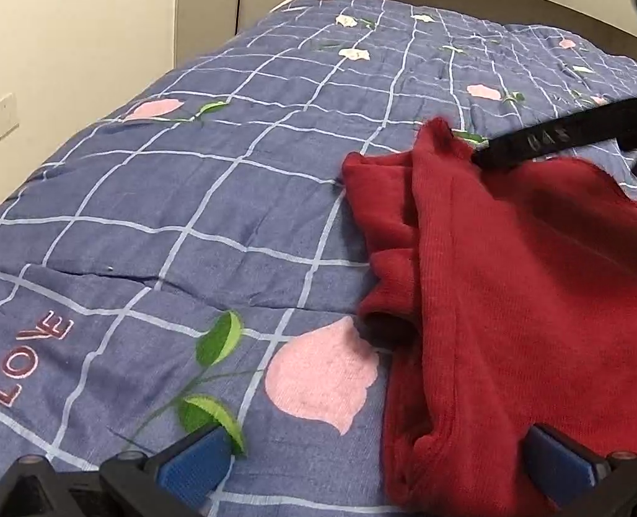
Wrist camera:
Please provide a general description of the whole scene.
A bed is covered with a blue quilt patterned with white grid lines and pale flowers. A dark red knitted fabric lies on the right, with a black gripper arm near its top edge and further gripper parts along the bottom of the view. A pale wall is visible in the background.

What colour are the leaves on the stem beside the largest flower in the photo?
Light and dark green

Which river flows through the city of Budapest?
The Danube flows through Budapest.

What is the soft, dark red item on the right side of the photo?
It appears to be a folded knitted garment or piece of cloth.

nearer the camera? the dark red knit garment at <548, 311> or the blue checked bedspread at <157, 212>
the dark red knit garment

